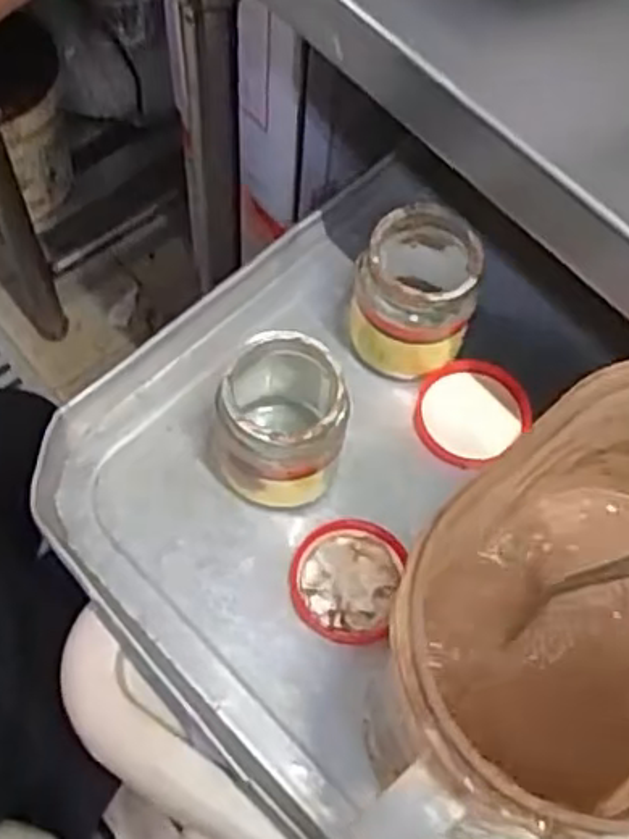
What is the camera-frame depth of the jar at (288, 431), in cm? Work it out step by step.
Edge pixels: (279, 330), (279, 509)
Actual size across the view ≈ 9.4 cm
Size in pixels = 509 - 330 = 179 px
Focal length ≈ 900 px
Depth = focal length * actual size / size in pixels = 900 * 9.4 / 179 = 47.3 cm
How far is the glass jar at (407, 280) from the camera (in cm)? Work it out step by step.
Edge pixels: (416, 201), (415, 380)
Actual size across the view ≈ 10.1 cm
Size in pixels = sqrt((416 - 415)^2 + (380 - 201)^2) = 179 px
Depth = focal length * actual size / size in pixels = 900 * 10.1 / 179 = 50.8 cm
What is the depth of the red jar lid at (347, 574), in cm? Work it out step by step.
Edge pixels: (348, 518), (348, 645)
Actual size across the view ≈ 6.7 cm
Size in pixels = 645 - 518 = 127 px
Depth = focal length * actual size / size in pixels = 900 * 6.7 / 127 = 47.5 cm
